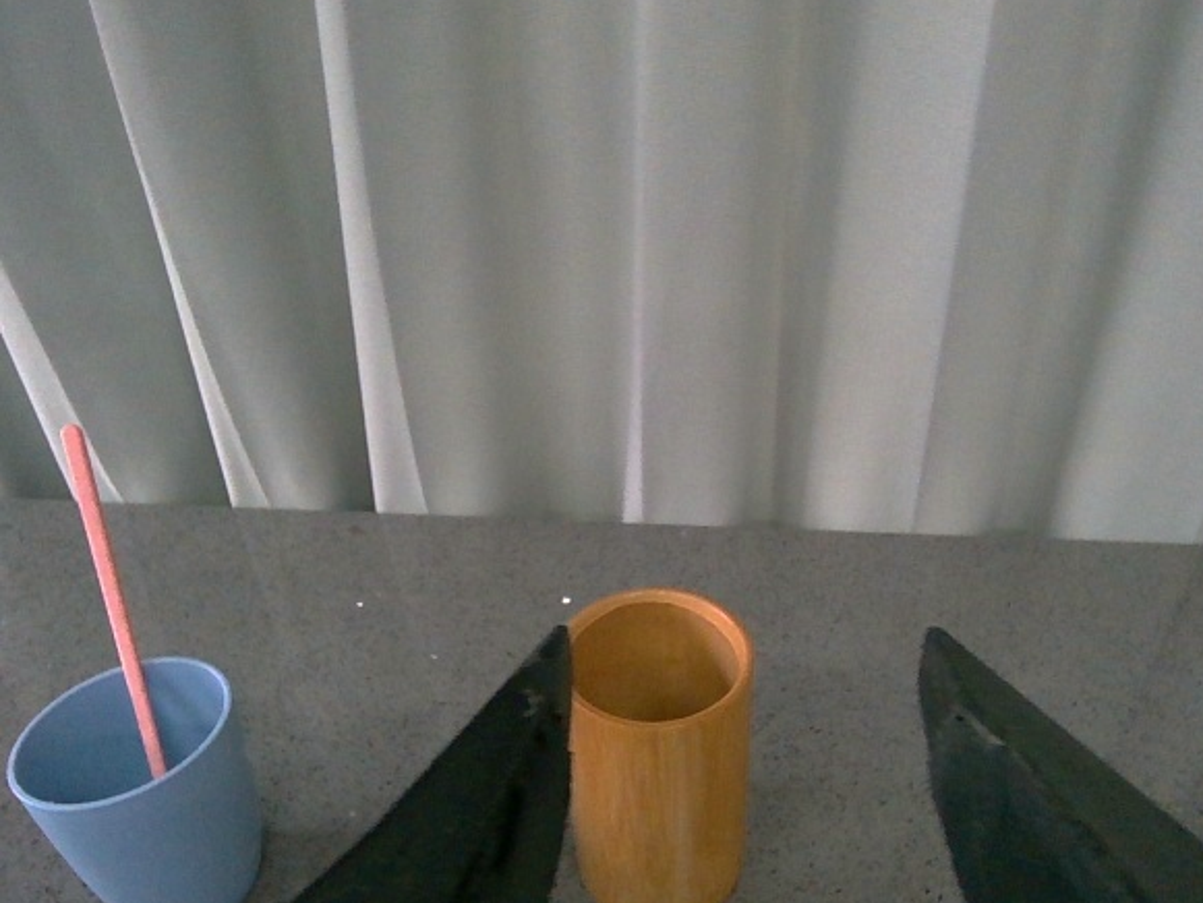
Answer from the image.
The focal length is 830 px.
How long do you think the blue cup is? Give it in cm. Tell me briefly.
In the real world, the longest dimension of the blue cup is about 12 cm.
